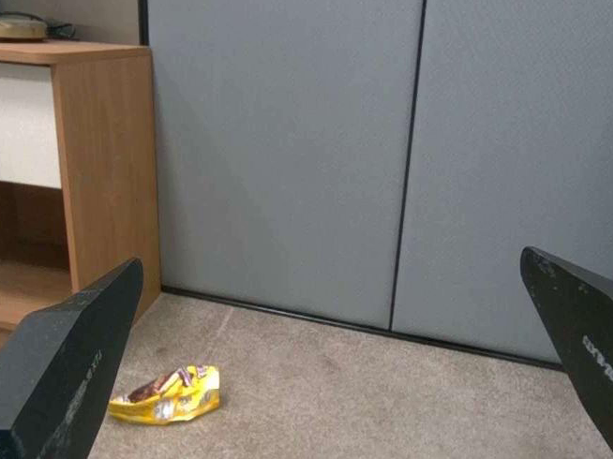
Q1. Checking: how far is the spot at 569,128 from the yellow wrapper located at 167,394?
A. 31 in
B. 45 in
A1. A. 31 in

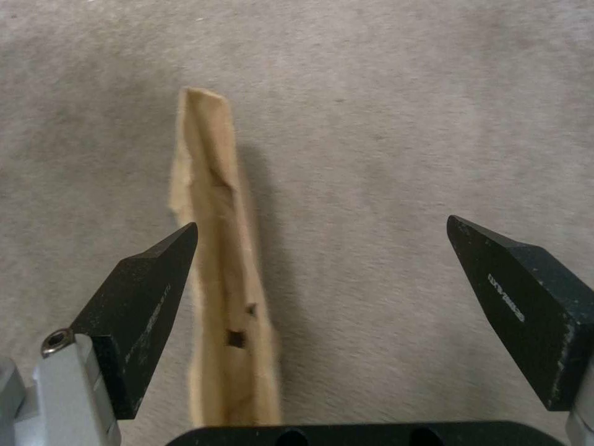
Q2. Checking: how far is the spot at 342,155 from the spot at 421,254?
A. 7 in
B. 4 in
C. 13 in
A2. B. 4 in

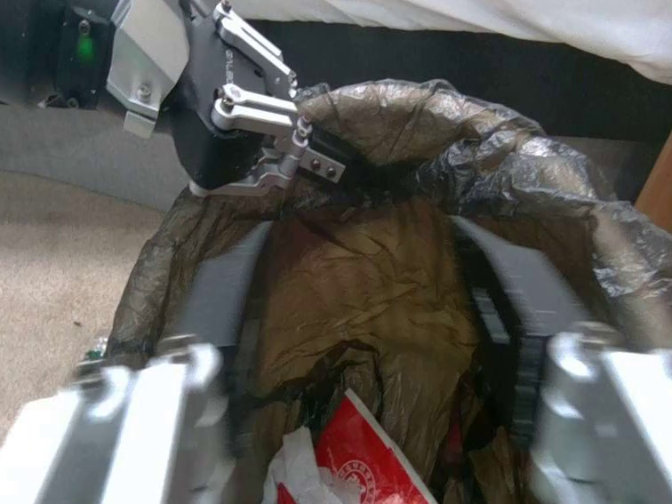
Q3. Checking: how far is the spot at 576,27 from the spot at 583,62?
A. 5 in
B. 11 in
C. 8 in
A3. A. 5 in

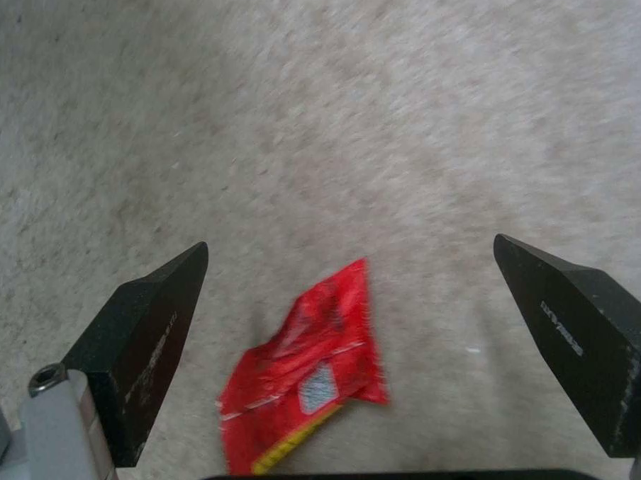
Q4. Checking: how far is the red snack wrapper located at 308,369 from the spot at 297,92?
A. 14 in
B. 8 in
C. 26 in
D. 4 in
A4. D. 4 in

